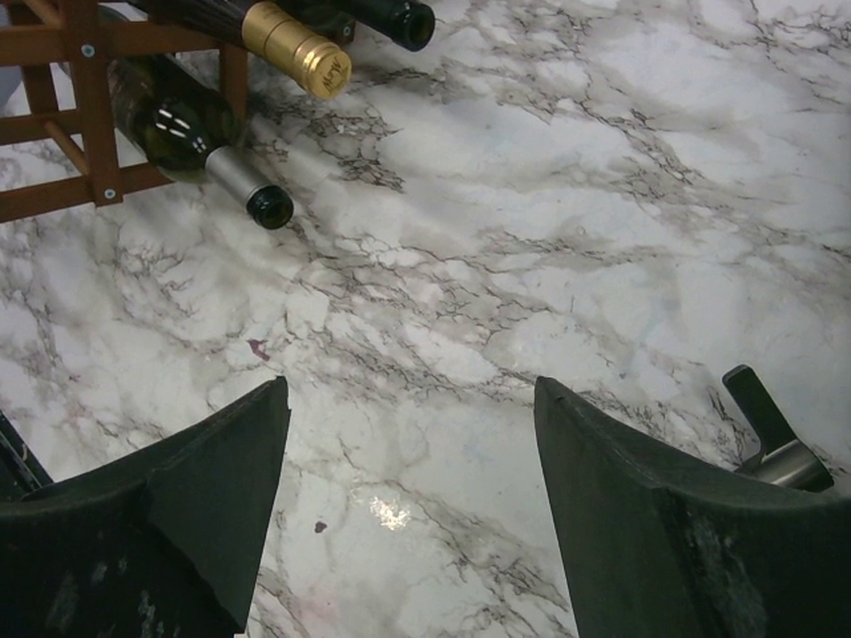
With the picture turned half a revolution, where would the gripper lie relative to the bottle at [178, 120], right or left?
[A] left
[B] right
[A] left

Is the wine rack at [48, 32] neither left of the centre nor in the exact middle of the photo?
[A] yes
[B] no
[B] no

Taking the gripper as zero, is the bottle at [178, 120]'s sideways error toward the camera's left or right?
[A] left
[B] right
[A] left

